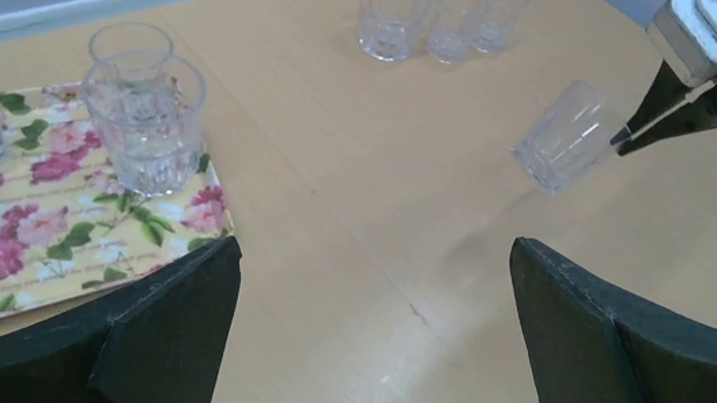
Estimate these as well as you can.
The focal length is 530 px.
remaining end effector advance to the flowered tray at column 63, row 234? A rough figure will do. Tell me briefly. Roughly 140 millimeters ahead of the tips.
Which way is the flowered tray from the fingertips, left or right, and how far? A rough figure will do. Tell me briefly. Roughly 241 millimeters left.
